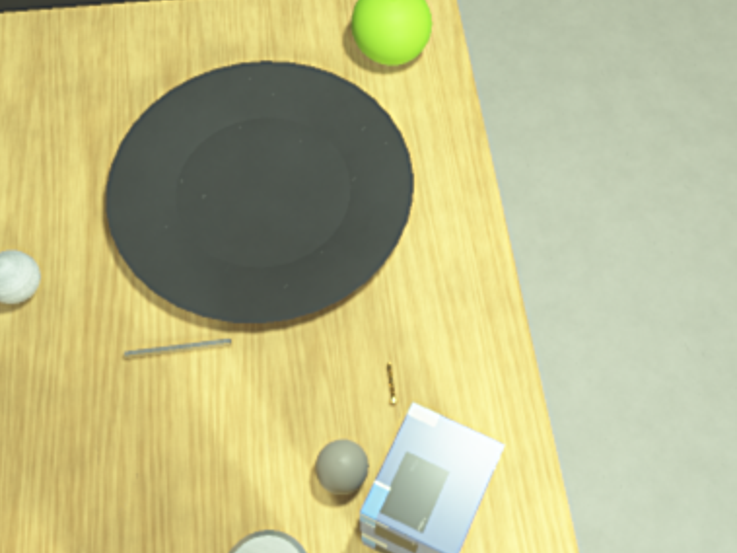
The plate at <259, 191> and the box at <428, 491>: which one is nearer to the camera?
The box, it seems.
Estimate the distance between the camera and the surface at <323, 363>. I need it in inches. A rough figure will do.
It's roughly 28 inches from the lens.
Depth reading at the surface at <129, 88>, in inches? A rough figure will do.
About 32 inches from the camera.
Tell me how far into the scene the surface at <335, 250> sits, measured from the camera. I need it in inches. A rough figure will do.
The depth is 29 inches.
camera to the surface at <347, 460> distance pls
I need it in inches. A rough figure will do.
Somewhere near 25 inches.
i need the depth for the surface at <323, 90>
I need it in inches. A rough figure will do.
I'd estimate 31 inches.
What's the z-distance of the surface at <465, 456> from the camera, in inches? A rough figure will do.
The surface at <465, 456> sits about 21 inches away.
